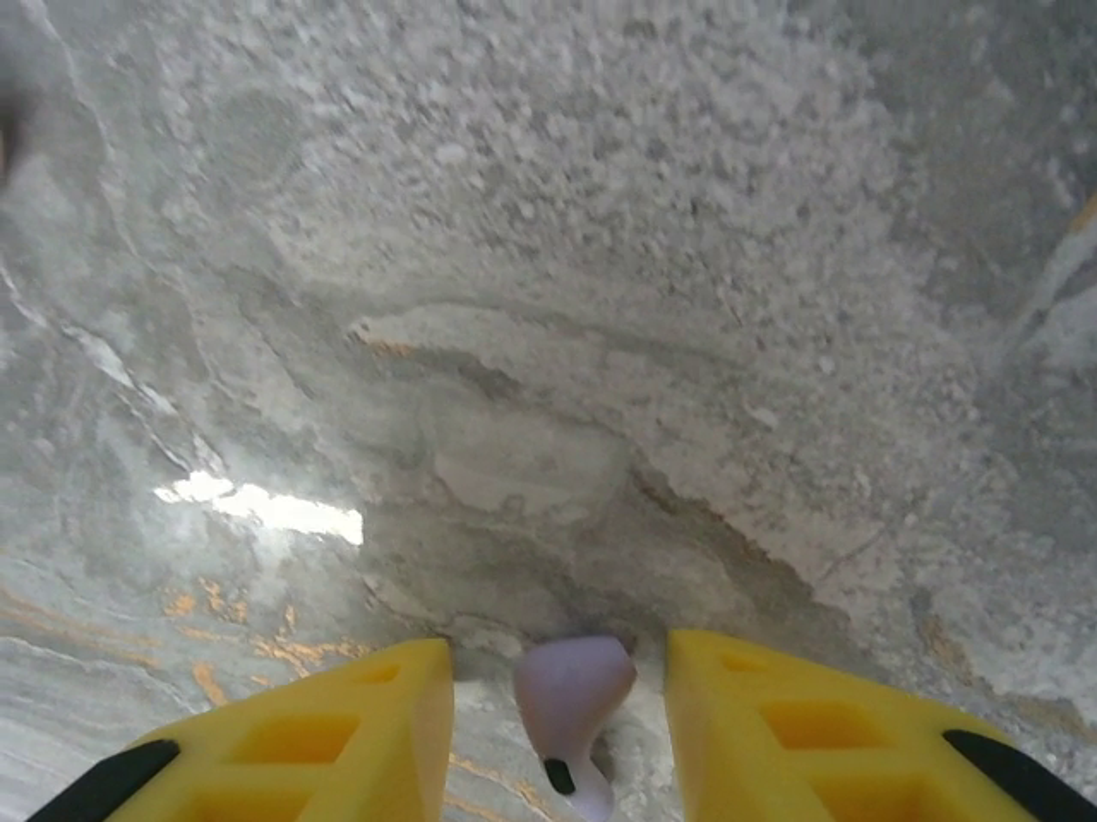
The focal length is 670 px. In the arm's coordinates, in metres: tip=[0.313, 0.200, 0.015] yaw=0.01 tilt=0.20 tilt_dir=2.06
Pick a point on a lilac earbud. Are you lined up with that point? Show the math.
Lilac earbud: pixel (573, 684)
Spot straight below the gripper: (558, 664)
Gap right in the picture ≈ 0.003 m
Gap up in the picture ≈ -0.001 m
Picture right, in the arm's axes = (cos(yaw), sin(yaw)) = (cos(0.01), sin(0.01)) = (1.000, 0.010)
Picture up, in the arm's axes = (-sin(yaw), cos(yaw)) = (-0.010, 1.000)
Move = gap right × picture right + gap up × picture up = 0.003 × (1.000, 0.010) + (-0.001) × (-0.010, 1.000) = (0.003, -0.001) m
New position = tip + move = (0.313, 0.200) + (0.003, -0.001) = (0.316, 0.199) m
Length of the move = √(0.003² + (-0.001)²) = 0.003 m
Lined up (within 0.02 m)? 0.003 < 0.02, so yes
